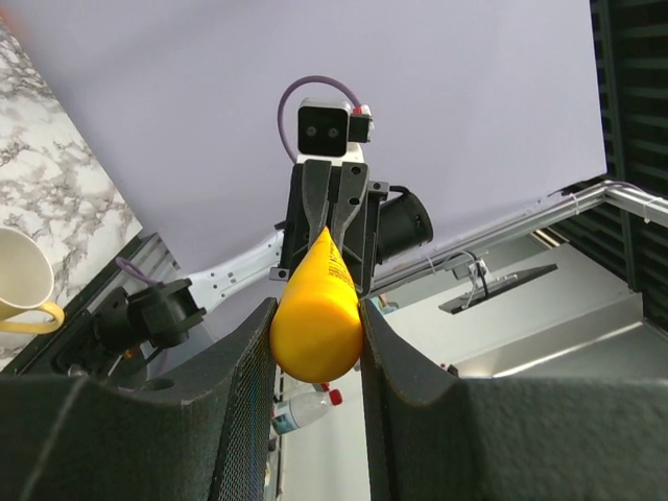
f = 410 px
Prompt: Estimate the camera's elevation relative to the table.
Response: 41.3 cm.

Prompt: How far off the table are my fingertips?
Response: 38.7 cm.

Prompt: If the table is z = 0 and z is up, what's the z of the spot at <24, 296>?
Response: 8.1 cm.

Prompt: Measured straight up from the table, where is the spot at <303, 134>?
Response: 39.7 cm.

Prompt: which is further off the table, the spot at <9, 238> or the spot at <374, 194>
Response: The spot at <374, 194>.

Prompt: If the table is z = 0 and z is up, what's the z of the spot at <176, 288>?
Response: 14.6 cm.

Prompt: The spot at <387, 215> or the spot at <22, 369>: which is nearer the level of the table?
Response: The spot at <22, 369>.

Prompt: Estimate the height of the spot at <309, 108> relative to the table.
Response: 41.0 cm.

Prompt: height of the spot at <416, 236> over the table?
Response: 45.7 cm.

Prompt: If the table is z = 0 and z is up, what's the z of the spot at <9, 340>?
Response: 0.0 cm.

